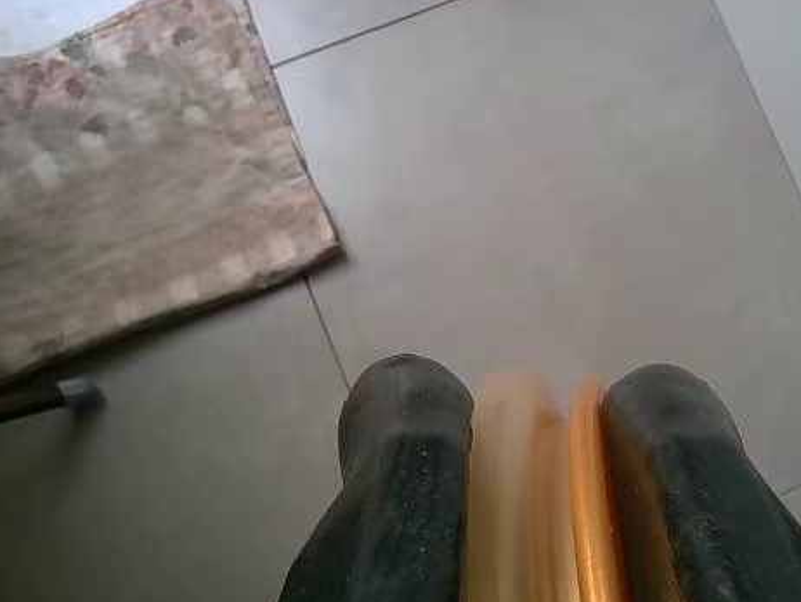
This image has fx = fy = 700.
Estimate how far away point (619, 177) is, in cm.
71.5
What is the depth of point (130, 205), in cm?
69.7
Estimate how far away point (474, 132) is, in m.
0.716
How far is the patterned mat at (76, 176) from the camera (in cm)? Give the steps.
Actual size ≈ 30.5 cm
Opposite edges: (28, 54), (137, 328)
Size in pixels = √((137 − 28)² + (328 − 54)²) = 295 px
Distance from the camera = focal length × actual size ÷ size in pixels = 700 × 30.5 ÷ 295 = 72.4 cm
